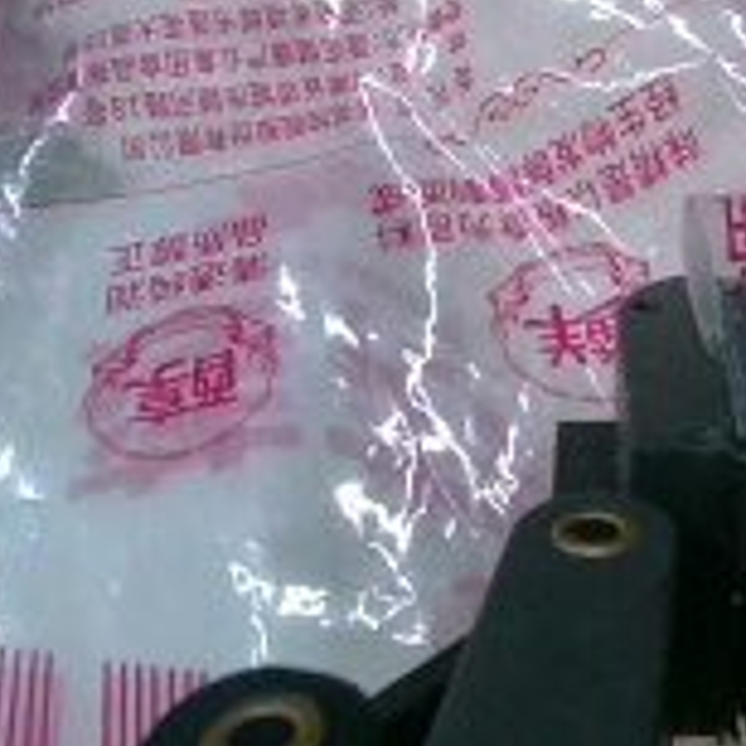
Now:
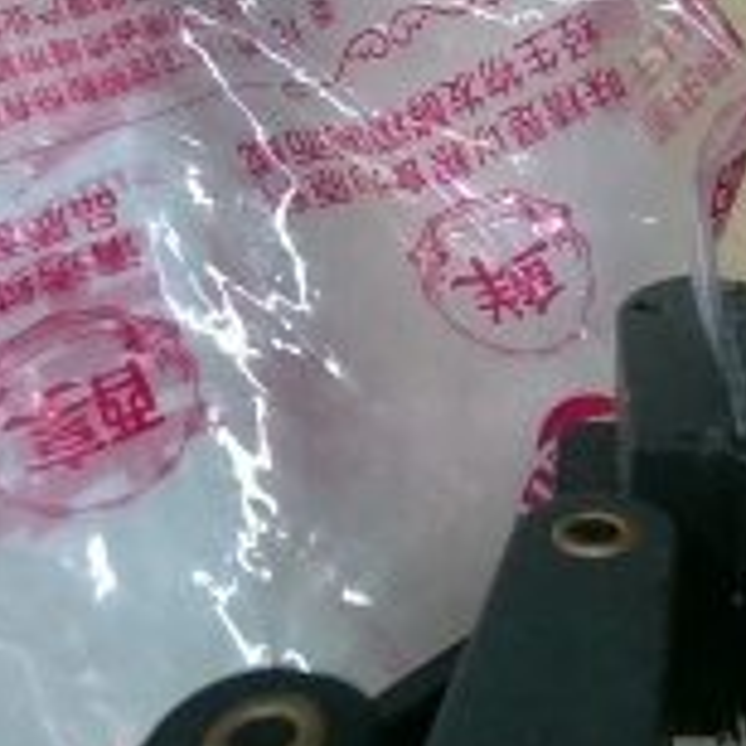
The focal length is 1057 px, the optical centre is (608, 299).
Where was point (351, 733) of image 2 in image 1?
on the gripper
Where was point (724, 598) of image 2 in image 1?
on the gripper
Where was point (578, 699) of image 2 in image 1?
on the gripper
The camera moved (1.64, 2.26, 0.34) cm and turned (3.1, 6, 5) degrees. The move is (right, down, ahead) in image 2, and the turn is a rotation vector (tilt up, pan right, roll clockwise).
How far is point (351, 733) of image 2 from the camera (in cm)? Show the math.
Same point in image 1: it moves with the camera, so can't triangulate
Depth ~ 5.9 cm
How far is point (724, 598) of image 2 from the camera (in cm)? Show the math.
Same point in image 1: it moves with the camera, so can't triangulate
Depth ~ 8.2 cm
